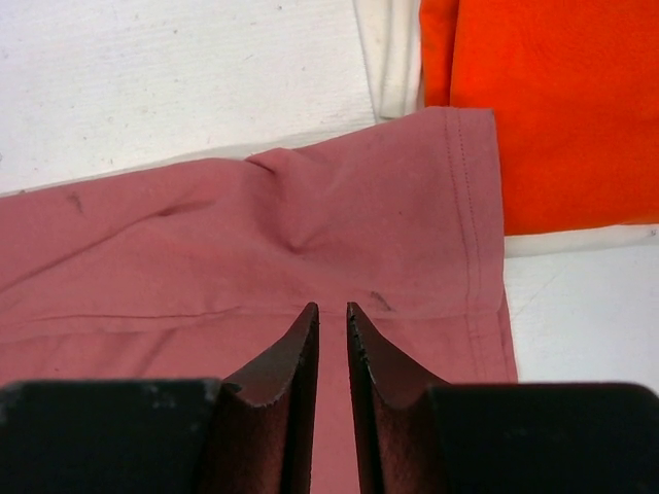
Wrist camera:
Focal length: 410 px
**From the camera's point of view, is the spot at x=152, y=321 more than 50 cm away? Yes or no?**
no

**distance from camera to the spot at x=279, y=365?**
About 8.8 cm.

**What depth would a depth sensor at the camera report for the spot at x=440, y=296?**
23.6 cm.

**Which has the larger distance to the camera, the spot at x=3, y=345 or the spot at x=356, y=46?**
The spot at x=3, y=345, it's more distant.

